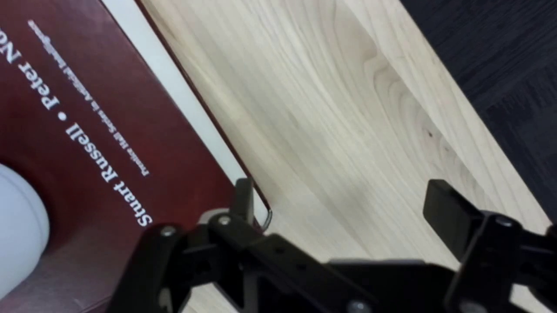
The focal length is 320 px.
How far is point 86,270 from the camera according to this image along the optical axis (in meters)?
0.180

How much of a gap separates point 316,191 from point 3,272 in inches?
6.63

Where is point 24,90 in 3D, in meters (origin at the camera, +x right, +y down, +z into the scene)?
(-0.123, -0.032, 0.154)

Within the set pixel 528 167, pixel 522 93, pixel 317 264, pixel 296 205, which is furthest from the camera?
pixel 528 167

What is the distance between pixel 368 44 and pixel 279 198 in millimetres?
109

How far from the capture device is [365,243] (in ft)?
0.720

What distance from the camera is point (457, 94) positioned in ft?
0.623

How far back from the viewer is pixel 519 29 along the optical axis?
3.289ft

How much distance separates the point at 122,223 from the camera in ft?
0.566

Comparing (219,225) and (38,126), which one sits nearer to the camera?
(219,225)

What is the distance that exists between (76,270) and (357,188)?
0.566ft

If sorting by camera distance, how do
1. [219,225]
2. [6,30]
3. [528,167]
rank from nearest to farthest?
1. [219,225]
2. [6,30]
3. [528,167]

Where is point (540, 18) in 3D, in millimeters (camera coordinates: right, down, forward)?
(808, -435, 993)

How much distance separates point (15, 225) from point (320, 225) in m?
0.168

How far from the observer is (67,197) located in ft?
0.552

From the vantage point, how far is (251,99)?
0.637 feet

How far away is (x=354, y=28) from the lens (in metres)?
0.181

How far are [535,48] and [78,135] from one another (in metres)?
1.296

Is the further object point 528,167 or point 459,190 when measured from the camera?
point 528,167

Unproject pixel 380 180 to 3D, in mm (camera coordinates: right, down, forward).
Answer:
(65, 15, 206)

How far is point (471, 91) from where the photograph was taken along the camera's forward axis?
1.059m

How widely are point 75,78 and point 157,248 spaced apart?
0.344 feet

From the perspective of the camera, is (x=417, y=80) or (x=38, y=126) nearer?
(x=38, y=126)
